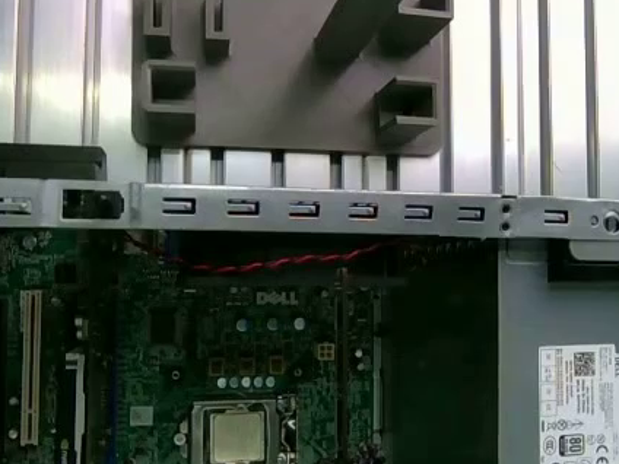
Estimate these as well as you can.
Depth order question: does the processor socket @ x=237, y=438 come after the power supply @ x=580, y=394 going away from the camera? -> yes
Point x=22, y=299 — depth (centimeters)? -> It's roughly 32.4 cm from the lens.
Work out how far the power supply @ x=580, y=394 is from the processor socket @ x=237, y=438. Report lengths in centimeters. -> ~19.7 cm
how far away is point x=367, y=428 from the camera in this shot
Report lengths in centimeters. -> Looks like 36.6 cm.
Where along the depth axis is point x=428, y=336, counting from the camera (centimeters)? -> Close to 31.0 cm.
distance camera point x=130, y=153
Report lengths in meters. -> Somewhere near 0.363 m.
